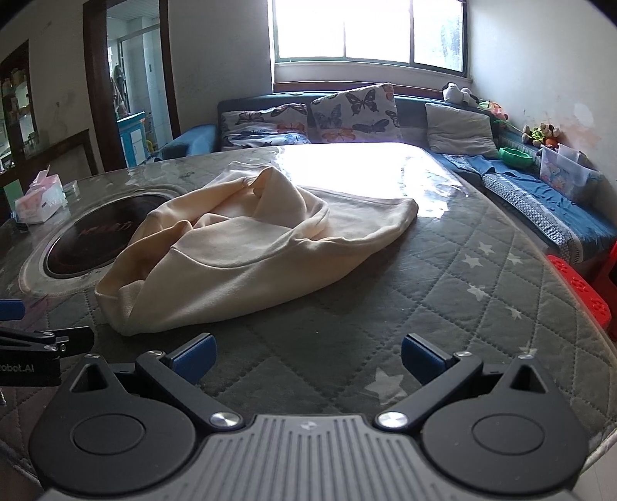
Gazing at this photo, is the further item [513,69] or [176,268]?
[513,69]

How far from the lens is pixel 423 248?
0.28 m

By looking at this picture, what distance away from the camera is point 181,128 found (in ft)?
6.32

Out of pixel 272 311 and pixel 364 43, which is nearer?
pixel 272 311

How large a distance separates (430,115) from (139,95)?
155.00 inches

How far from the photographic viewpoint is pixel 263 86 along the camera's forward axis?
5.971 feet

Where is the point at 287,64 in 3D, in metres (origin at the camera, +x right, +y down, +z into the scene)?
(-0.198, -1.887, 2.171)

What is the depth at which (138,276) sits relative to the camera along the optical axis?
21.7 centimetres

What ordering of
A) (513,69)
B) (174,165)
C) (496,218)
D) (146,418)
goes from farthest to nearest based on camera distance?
(513,69), (174,165), (496,218), (146,418)

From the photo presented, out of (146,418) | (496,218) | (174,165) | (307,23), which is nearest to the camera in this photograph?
(146,418)

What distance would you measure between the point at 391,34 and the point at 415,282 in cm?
305.8

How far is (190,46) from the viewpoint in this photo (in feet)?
5.02

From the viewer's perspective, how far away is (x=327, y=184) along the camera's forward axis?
417 millimetres

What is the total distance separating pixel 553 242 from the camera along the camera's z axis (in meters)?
0.94

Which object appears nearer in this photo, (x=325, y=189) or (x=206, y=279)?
(x=206, y=279)

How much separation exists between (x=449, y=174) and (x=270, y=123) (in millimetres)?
1598

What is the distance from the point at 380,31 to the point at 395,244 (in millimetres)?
2976

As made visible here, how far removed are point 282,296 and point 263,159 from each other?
0.41 m

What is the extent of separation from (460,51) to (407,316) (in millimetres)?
3415

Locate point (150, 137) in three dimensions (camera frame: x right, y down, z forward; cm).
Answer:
(-230.8, -190.9, 342.0)

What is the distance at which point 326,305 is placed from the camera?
220 mm

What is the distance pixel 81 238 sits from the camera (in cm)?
34.2

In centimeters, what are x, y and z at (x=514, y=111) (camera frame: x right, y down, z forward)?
(179.5, -136.7, 173.3)
